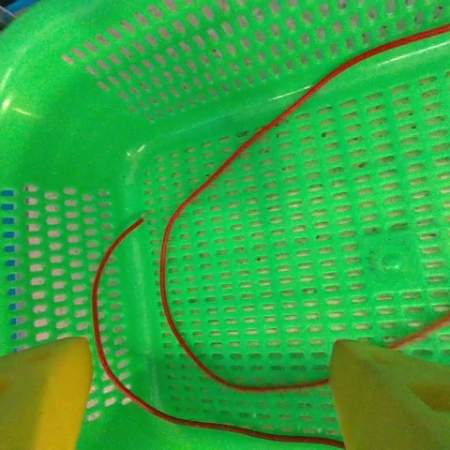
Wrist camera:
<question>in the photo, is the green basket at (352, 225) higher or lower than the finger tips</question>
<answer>higher</answer>
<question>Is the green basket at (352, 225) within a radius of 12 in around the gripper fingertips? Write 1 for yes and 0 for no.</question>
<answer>1</answer>
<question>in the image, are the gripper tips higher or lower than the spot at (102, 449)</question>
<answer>higher</answer>
